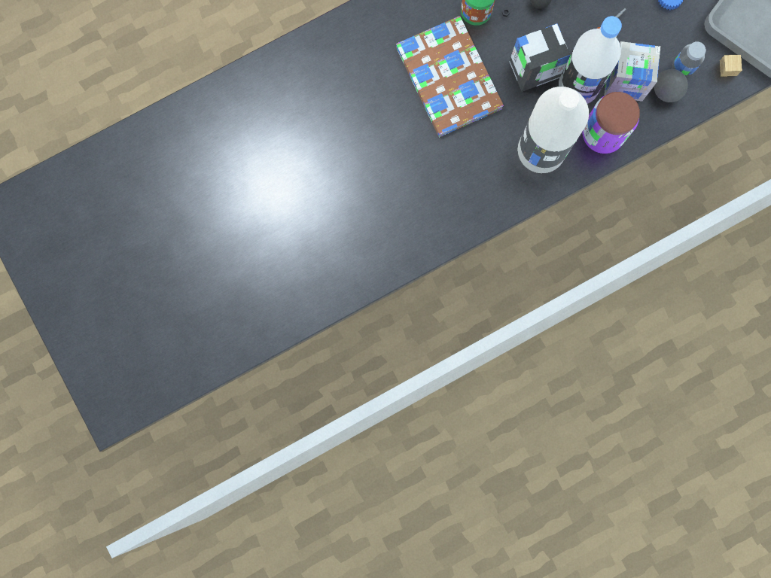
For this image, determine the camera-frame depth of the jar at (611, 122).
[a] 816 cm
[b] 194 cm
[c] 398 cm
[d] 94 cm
b

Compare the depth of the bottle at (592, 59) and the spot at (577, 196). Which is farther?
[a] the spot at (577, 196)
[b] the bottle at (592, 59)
a

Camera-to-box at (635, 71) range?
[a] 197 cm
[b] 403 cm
a

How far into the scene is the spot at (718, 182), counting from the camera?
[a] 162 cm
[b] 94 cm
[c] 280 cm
c

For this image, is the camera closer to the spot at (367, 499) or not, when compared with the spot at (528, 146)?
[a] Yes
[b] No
b

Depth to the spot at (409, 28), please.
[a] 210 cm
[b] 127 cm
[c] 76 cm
a

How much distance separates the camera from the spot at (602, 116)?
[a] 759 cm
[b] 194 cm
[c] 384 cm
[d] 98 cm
b

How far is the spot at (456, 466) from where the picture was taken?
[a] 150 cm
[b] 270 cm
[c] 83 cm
b

